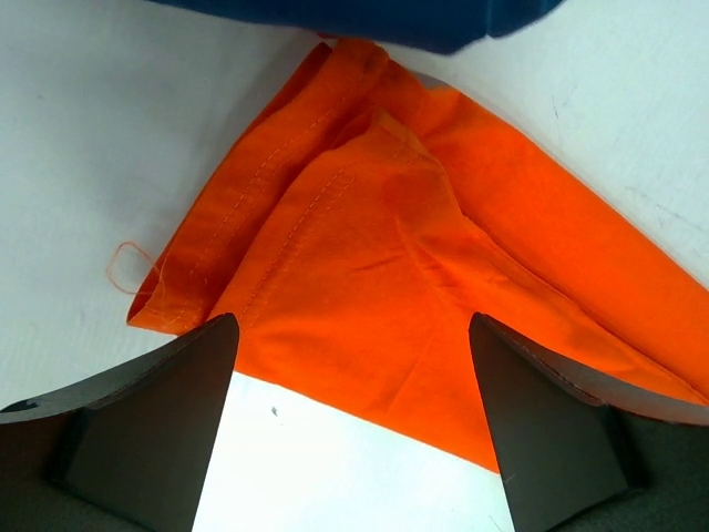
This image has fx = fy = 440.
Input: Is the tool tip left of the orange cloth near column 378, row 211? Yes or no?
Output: yes
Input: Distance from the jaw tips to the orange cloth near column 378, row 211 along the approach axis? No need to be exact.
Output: 6 centimeters
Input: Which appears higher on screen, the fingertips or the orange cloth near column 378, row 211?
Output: the orange cloth near column 378, row 211
